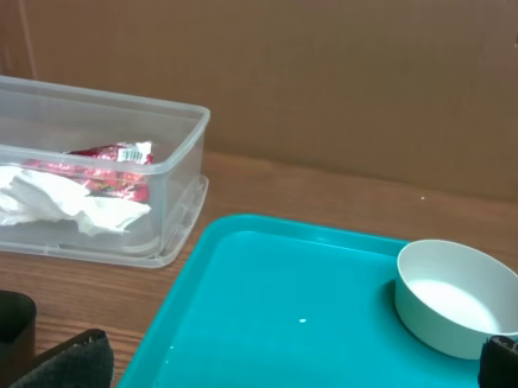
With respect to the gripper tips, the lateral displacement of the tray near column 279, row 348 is 0.6 inches left.
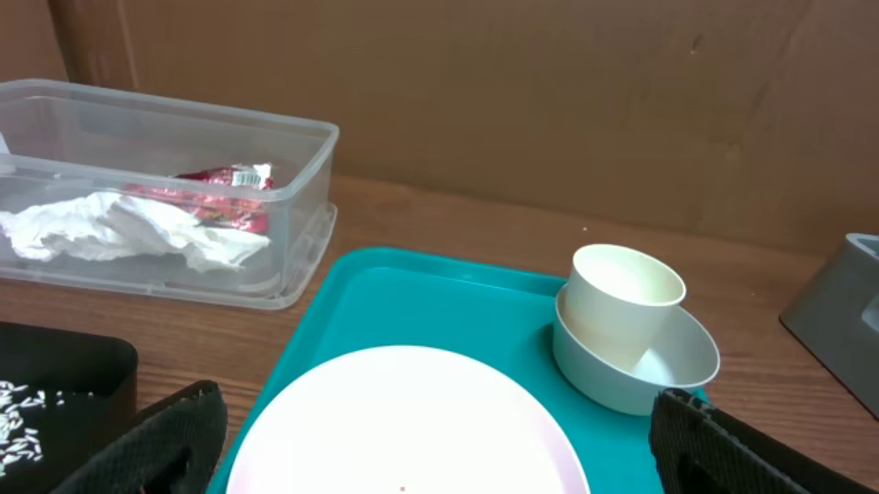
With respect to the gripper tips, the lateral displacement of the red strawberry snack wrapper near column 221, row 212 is 6.2 inches left.
